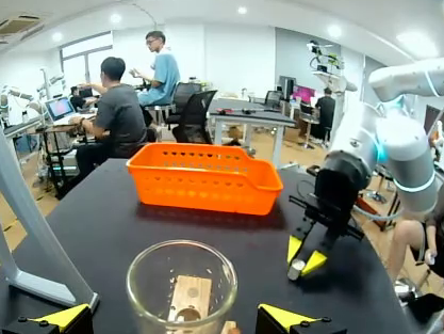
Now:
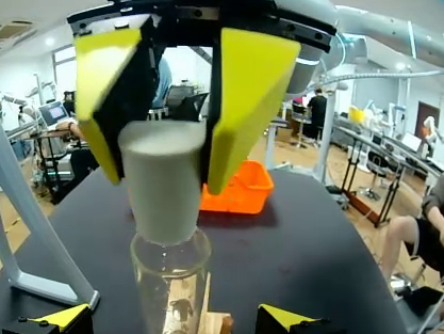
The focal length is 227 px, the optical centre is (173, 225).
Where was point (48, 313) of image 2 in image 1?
[47, 313]
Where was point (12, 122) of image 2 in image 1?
[17, 116]
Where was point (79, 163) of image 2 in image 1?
[84, 159]
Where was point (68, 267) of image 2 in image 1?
[66, 268]
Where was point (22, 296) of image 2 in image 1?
[20, 295]
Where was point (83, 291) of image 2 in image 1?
[81, 293]
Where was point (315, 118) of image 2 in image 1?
[323, 119]
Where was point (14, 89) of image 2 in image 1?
[20, 83]
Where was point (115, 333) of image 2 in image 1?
out of view
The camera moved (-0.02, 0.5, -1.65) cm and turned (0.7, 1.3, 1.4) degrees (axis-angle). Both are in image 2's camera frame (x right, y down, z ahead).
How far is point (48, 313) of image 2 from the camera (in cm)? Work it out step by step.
Match in image 1: (47, 313)
Lens distortion: too large to triangulate
Depth ≈ 26.1 cm
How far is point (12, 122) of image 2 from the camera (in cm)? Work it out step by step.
Match in image 1: (17, 116)
Lens distortion: too large to triangulate
Depth ≈ 345.9 cm
